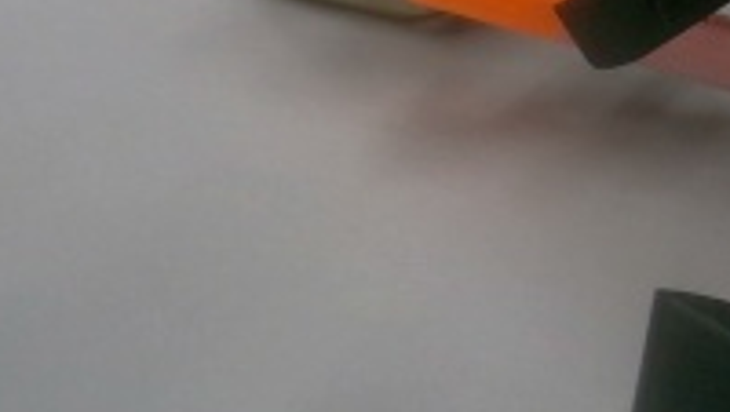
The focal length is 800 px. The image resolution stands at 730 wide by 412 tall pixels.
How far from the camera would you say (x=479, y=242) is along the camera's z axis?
0.21 metres

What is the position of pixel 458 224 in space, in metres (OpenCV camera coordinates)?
(0.023, 0.005, 0.215)

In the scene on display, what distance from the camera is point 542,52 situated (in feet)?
0.94

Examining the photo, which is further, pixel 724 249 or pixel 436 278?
pixel 724 249

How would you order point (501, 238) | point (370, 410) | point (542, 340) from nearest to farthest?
point (370, 410) → point (542, 340) → point (501, 238)

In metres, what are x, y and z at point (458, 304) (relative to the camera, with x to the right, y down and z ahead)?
(0.021, 0.024, 0.194)

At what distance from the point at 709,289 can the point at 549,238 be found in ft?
0.13

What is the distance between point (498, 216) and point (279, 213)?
59mm

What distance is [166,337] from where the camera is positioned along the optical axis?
0.17 metres

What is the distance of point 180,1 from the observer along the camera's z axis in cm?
27.1

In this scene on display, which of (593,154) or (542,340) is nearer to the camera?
(542,340)

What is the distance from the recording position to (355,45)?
0.885ft

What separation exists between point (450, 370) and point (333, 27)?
0.461 ft

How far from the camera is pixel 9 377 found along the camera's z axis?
151 mm

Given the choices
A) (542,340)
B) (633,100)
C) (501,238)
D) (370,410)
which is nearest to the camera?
(370,410)

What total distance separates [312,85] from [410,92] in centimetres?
3.1

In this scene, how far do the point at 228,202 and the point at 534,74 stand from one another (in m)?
0.12

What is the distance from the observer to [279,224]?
0.20m

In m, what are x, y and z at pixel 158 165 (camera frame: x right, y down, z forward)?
(-0.055, -0.011, 0.208)

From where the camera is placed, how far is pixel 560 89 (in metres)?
0.27

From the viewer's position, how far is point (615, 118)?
0.872 feet

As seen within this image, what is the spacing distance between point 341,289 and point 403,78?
0.313 feet
